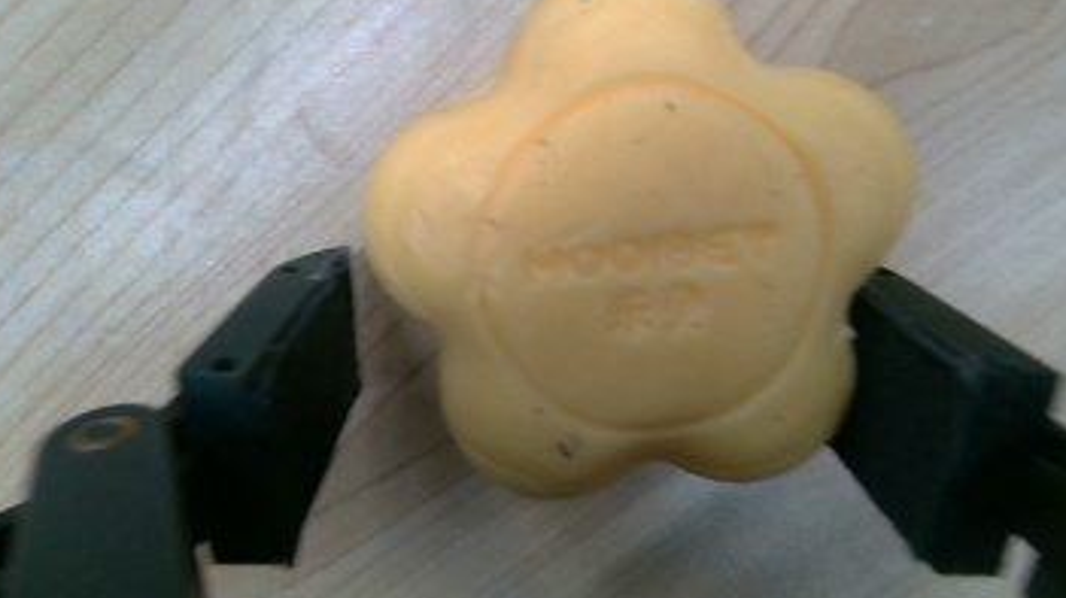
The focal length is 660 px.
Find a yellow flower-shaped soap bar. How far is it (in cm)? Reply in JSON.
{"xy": [633, 217], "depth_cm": 5.9}
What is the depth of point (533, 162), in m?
0.059
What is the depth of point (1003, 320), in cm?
10.5
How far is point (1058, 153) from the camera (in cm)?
10.1
